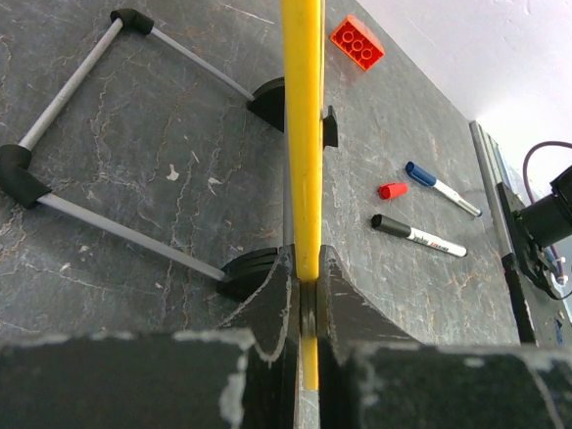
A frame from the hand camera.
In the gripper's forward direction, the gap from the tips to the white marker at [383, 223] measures 12 cm.
